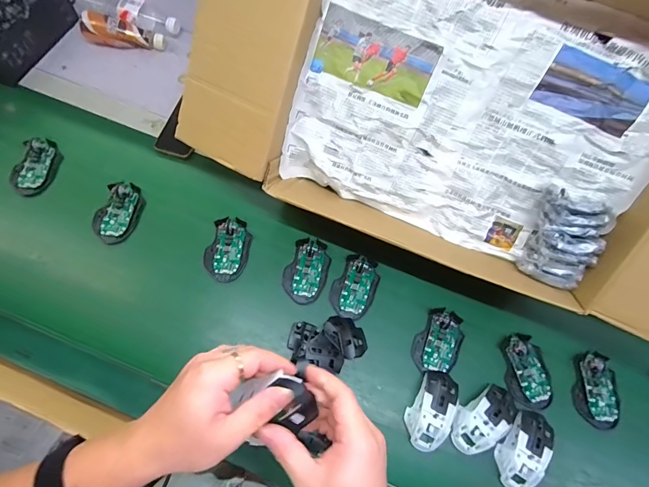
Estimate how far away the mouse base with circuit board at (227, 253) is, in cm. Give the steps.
Edges: (238, 218), (217, 281)
Physical size ≈ 11.8 cm
Size in pixels = √((238 − 217)² + (281 − 218)²) = 66 px
Focal length ≈ 360 px
Depth = focal length × physical size / size in pixels = 360 × 11.8 / 66 = 64.4 cm
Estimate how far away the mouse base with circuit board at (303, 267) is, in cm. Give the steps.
Edges: (320, 239), (294, 302)
Physical size ≈ 11.9 cm
Size in pixels = √((320 − 294)² + (302 − 239)²) = 68 px
Depth = focal length × physical size / size in pixels = 360 × 11.9 / 68 = 63.0 cm
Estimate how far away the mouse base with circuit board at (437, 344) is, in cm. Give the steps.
Edges: (438, 308), (438, 371)
Physical size ≈ 10.7 cm
Size in pixels = 371 − 308 = 63 px
Depth = focal length × physical size / size in pixels = 360 × 10.7 / 63 = 61.1 cm
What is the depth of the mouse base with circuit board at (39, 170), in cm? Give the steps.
Edges: (48, 139), (23, 196)
Physical size ≈ 11.7 cm
Size in pixels = √((48 − 23)² + (196 − 139)²) = 62 px
Depth = focal length × physical size / size in pixels = 360 × 11.7 / 62 = 67.9 cm
